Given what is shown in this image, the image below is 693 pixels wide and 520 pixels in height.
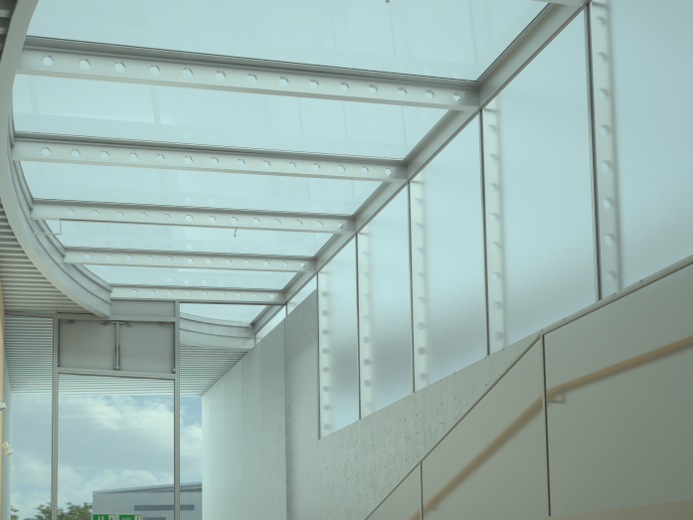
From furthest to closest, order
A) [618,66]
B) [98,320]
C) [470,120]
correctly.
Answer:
[98,320] > [470,120] > [618,66]

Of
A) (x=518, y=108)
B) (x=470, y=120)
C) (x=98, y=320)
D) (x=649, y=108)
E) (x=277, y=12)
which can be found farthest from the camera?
(x=98, y=320)

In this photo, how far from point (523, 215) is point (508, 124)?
38.6 inches

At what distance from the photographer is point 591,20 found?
7750 mm

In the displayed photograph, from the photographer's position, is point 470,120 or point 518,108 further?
point 470,120

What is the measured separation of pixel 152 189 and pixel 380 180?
277cm

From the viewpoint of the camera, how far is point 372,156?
10.7 meters

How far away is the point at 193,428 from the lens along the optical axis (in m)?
14.0

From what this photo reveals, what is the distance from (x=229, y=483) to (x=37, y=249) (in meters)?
5.10

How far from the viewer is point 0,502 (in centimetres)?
1199

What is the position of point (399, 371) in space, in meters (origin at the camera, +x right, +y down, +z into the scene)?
(0.65, 1.32, 10.40)

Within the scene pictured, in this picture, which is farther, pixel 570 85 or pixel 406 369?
pixel 406 369

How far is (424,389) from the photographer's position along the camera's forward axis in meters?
9.60

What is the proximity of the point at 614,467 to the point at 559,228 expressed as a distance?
389 centimetres

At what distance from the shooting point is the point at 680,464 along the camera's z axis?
3.62 metres

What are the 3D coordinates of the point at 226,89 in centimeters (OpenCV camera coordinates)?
(-112, -148, 845)

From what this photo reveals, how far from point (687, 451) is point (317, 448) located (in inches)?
380

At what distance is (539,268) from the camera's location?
785 centimetres

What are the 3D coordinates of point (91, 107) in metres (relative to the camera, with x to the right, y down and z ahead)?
(-2.52, -1.45, 8.97)

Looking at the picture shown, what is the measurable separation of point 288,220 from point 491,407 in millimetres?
7231

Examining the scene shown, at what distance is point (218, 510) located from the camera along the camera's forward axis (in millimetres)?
13618

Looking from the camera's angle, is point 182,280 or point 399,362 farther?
point 182,280

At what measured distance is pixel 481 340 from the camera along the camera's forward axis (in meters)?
8.62
